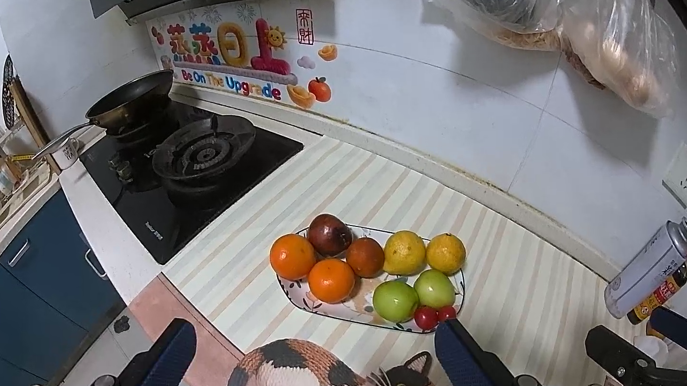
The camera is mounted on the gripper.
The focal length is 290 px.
For the brown fruit at (329, 234), is its width over 10 centimetres? Answer yes or no. no
Camera-to-brown fruit at (329, 234) range? A rough figure will do. Don't use digits. forty-one centimetres
What's the range from the camera to the oval patterned plate? A rough figure will do. Don't use digits. forty centimetres
